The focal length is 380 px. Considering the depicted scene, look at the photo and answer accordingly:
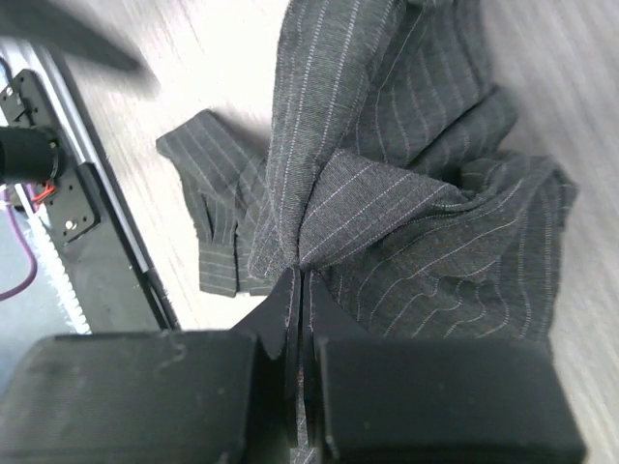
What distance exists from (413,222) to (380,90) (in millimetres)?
81

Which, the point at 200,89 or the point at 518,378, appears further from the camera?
the point at 200,89

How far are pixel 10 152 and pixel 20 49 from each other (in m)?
0.149

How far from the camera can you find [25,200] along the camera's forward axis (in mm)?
467

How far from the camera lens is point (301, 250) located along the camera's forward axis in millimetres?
144

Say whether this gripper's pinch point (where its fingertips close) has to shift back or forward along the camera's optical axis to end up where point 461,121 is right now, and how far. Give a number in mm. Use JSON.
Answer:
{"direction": "forward", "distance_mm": 63}

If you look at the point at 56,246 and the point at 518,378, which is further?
the point at 56,246

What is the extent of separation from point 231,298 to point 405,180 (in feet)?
0.906

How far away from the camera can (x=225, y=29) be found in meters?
0.338

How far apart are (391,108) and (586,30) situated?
16.0 cm

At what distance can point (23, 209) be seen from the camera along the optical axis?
18.63 inches

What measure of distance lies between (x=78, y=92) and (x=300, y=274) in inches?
16.32

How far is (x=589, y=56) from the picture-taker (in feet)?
0.805

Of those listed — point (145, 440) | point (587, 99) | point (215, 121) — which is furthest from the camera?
point (215, 121)

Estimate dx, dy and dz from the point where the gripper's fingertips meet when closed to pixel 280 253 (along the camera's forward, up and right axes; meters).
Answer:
(0.007, 0.009, -0.010)

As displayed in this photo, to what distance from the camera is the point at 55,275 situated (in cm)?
47.3

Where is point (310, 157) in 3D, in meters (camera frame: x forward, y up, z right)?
(0.145, 0.029, 0.000)

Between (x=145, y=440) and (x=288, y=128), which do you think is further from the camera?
(x=288, y=128)

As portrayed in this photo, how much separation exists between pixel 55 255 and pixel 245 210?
0.325 meters

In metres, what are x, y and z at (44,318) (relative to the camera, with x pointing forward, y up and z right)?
(0.493, -0.114, -0.350)

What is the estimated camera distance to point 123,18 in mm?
379

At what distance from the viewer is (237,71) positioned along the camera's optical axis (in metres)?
0.340

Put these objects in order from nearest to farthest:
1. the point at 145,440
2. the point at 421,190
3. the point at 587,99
1. the point at 145,440
2. the point at 421,190
3. the point at 587,99

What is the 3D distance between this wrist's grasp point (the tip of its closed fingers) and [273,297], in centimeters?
4.0

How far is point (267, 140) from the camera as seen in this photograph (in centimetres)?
33.7

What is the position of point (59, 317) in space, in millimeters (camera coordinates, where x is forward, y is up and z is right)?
(481, -110, -323)

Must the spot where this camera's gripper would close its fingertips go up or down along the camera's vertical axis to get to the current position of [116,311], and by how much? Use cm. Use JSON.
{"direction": "down", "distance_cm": 7.6}
